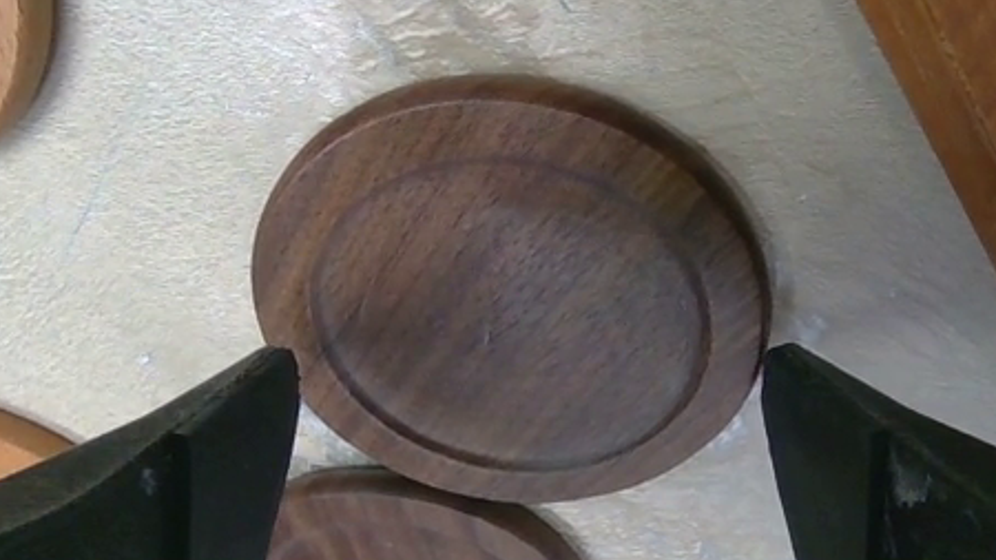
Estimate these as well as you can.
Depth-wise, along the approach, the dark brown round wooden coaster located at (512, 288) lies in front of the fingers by 0.007 m.
